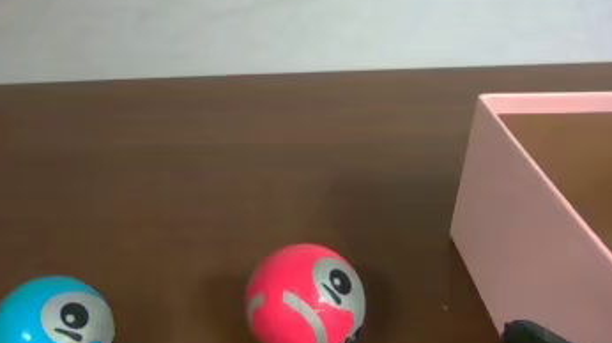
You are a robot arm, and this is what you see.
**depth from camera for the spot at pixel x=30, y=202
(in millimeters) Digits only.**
411

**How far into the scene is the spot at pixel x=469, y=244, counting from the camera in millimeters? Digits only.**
366

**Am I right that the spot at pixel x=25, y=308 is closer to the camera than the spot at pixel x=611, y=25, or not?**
Yes.

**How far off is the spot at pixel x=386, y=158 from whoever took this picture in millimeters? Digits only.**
483

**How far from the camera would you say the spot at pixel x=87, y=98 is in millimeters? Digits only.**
563

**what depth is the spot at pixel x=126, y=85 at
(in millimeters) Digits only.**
591

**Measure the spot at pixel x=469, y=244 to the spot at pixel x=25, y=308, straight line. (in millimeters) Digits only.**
255

